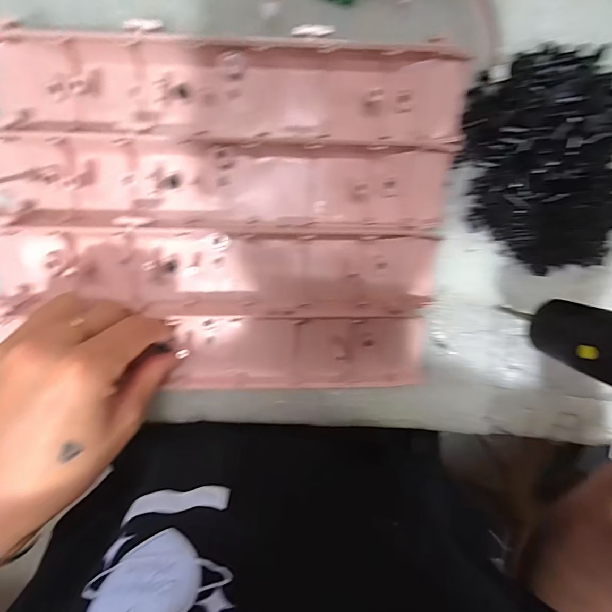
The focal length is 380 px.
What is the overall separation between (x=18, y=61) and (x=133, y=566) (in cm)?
27.5

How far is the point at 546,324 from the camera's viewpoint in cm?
22.1

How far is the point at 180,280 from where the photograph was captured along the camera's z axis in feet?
0.810

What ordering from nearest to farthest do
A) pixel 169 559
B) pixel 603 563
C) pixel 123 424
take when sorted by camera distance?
pixel 169 559 → pixel 123 424 → pixel 603 563

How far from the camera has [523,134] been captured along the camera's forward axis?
0.781 ft

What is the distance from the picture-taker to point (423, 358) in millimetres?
266

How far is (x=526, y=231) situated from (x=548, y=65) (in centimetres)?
10.2

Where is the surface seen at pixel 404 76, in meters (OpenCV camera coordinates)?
(0.059, -0.139, 0.235)

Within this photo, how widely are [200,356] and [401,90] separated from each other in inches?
8.28

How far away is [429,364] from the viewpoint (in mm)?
267

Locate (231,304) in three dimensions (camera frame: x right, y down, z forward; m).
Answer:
(-0.049, -0.001, 0.249)

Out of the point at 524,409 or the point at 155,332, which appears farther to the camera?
the point at 524,409

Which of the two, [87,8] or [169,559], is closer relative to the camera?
[169,559]

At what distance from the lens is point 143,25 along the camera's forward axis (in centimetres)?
20.8

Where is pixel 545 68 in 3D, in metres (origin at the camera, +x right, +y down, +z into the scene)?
(0.148, -0.147, 0.244)

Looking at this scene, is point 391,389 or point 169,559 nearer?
point 169,559

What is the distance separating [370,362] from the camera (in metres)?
0.259

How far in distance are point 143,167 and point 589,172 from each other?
0.269 m

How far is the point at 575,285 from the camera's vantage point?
0.877 feet

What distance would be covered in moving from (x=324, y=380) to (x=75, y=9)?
0.905ft

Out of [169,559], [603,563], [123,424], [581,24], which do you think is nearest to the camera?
[169,559]

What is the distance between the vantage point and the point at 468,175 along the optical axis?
9.97 inches

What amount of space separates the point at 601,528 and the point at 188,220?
11.44 inches
